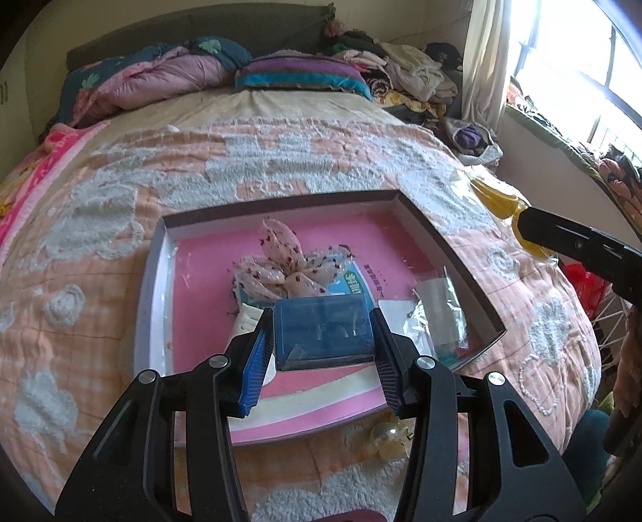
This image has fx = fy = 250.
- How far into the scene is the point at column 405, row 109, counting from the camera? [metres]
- ~1.367 metres
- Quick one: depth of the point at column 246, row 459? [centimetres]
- ~12.6 centimetres
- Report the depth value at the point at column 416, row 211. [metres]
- ~0.291 metres
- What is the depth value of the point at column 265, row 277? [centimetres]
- ~19.3 centimetres
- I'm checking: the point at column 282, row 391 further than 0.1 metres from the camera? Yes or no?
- yes
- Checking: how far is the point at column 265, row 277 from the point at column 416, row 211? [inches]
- ~8.1 inches
